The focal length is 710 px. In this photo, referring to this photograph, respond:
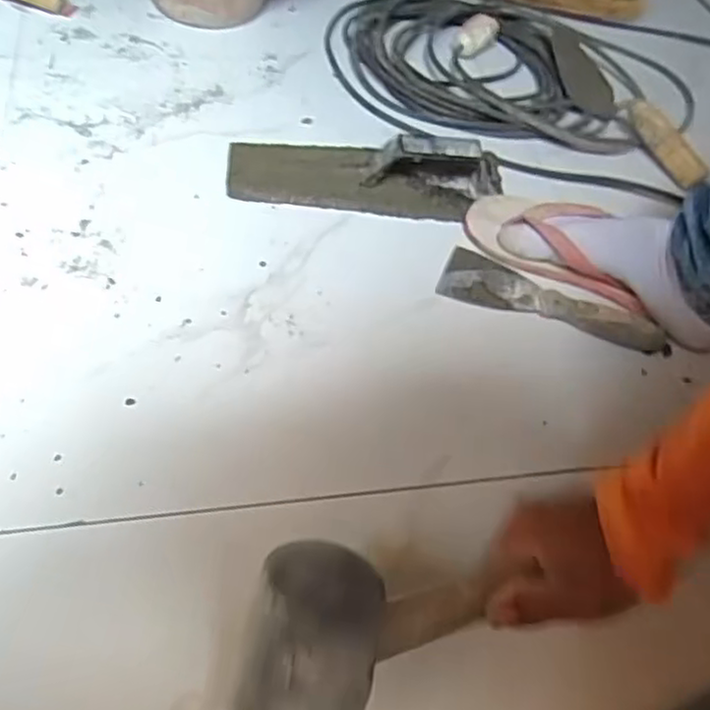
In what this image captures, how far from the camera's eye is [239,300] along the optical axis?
630mm

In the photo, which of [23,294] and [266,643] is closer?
[266,643]

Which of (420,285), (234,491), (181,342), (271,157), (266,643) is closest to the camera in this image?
(266,643)

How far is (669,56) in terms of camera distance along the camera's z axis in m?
1.091

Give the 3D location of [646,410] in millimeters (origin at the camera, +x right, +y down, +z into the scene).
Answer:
(252, 46, 650)

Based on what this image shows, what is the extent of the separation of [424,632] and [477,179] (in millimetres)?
533

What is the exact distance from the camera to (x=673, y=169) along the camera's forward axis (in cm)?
85.7

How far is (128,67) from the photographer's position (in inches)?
32.78

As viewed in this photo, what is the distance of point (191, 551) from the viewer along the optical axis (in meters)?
0.492

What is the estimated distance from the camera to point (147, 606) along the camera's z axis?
46.5cm

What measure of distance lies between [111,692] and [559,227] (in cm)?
53.5

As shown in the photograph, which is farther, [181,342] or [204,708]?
[181,342]

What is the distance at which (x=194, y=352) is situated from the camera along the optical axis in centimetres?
58.8

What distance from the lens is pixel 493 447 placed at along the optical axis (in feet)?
1.946

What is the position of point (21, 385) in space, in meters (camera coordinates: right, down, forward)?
(-0.264, 0.024, 0.541)

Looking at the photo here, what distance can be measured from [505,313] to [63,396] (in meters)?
0.403

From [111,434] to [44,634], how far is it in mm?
144

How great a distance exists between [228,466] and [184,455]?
35 mm

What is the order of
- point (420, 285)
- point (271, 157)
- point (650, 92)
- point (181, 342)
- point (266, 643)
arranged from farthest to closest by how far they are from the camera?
point (650, 92)
point (271, 157)
point (420, 285)
point (181, 342)
point (266, 643)

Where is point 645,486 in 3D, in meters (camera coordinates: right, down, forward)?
(0.160, 0.071, 0.420)

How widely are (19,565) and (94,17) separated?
762 millimetres

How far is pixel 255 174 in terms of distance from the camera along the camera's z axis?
2.402ft

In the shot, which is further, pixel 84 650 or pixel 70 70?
pixel 70 70
